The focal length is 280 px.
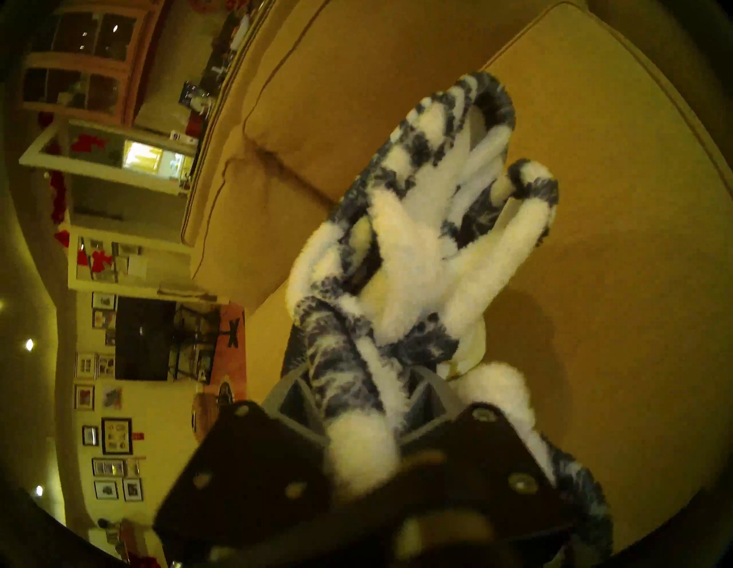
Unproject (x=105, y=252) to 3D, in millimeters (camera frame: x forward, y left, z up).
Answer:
(2843, 3023, 345)

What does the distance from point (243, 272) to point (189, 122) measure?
166.1 centimetres

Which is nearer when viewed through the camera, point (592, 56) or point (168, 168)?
point (592, 56)

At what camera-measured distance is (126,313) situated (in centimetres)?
362.9

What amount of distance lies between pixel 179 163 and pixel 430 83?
2358mm

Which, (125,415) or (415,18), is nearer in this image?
(415,18)

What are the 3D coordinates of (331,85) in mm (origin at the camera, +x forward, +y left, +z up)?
(421, 48, 316)

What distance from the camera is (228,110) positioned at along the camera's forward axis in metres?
0.64

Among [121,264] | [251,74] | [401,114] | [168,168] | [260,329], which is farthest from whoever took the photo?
[121,264]

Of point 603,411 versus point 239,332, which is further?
point 239,332

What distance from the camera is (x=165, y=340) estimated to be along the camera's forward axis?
13.157ft

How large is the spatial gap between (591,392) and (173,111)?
8.575 feet

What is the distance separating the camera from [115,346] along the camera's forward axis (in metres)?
3.64

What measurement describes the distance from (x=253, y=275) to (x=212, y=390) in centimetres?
417.1

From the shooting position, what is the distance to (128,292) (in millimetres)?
3127

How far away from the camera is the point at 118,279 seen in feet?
10.10

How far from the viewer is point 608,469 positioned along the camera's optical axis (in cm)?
19.3

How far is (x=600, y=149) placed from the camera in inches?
8.84

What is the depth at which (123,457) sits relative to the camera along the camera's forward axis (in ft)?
11.07

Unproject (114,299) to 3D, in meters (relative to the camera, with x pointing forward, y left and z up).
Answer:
(3.898, 3.931, -0.288)

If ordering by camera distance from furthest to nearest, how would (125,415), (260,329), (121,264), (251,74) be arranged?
(125,415), (121,264), (260,329), (251,74)

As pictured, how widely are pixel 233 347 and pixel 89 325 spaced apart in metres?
2.70

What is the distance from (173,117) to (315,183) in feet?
6.51
